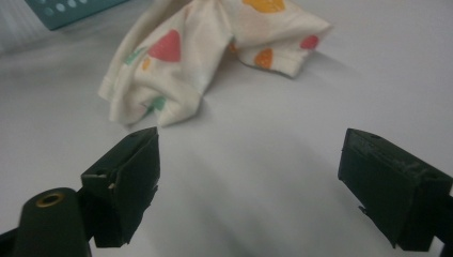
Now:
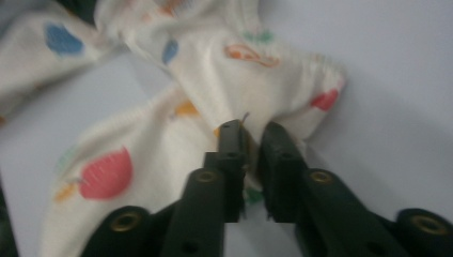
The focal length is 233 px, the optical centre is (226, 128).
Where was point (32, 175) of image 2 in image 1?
hidden
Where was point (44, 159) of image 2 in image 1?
hidden
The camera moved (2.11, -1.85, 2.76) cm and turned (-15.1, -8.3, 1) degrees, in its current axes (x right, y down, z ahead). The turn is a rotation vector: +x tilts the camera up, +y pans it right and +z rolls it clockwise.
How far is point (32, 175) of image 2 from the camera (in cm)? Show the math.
In image 1: hidden, so can't triangulate
Estimated depth ~ 15.6 cm
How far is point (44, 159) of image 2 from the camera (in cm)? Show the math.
In image 1: hidden, so can't triangulate
Estimated depth ~ 15.9 cm
